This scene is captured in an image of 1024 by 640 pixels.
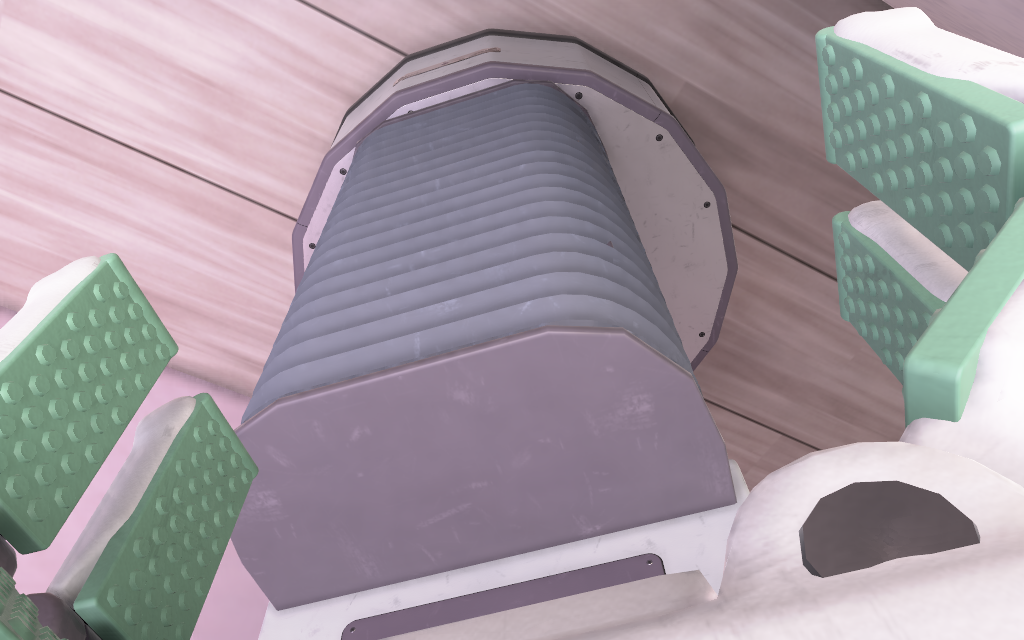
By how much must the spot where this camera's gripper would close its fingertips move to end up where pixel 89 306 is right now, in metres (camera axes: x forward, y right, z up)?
(-0.015, -0.060, -0.004)

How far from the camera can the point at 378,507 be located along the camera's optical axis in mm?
473

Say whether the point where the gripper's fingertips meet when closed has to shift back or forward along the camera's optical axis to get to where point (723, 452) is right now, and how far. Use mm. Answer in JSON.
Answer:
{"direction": "forward", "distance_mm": 329}

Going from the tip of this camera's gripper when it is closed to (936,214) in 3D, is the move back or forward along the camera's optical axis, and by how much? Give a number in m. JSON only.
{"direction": "back", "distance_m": 0.040}

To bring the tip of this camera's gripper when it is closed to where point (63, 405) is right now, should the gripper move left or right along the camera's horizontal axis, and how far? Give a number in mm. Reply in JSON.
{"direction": "left", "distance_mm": 58}

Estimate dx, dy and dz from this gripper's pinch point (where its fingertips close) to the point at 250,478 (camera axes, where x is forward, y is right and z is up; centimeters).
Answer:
(1.5, -4.6, -3.6)

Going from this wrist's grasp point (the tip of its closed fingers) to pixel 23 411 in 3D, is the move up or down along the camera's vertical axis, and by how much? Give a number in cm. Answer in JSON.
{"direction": "down", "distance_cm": 1.8}

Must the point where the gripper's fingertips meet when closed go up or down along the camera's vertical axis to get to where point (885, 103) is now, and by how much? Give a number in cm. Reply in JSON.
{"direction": "up", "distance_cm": 2.0}

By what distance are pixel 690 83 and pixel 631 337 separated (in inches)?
32.59

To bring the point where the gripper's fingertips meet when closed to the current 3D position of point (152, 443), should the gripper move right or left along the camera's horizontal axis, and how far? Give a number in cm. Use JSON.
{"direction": "left", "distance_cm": 5.7}

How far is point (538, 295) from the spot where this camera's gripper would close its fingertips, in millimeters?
339

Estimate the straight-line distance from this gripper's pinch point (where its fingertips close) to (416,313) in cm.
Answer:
35.5

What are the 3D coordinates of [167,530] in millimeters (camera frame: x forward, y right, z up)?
(118, -54, -33)

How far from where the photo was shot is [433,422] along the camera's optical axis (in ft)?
1.44

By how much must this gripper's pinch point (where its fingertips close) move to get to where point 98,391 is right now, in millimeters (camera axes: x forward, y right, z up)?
(-18, -57, -17)

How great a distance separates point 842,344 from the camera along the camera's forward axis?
4.557ft

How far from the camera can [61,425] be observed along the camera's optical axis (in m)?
0.10

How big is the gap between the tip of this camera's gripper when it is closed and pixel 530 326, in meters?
0.32

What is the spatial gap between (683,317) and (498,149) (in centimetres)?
45.8

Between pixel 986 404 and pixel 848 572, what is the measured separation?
2.0cm
